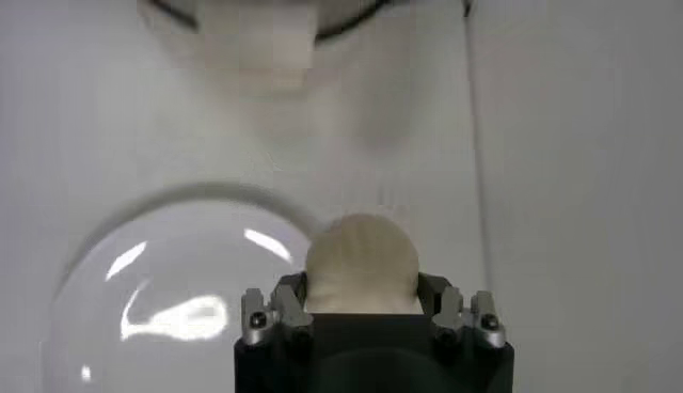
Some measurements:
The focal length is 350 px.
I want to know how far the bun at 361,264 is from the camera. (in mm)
219 millimetres.
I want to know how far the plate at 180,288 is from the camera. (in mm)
397 millimetres.
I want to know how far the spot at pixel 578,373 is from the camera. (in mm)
421 millimetres.
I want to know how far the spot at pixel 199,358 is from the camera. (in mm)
397 millimetres.
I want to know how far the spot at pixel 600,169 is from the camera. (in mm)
547 millimetres.
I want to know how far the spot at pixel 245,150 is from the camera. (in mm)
428 millimetres.
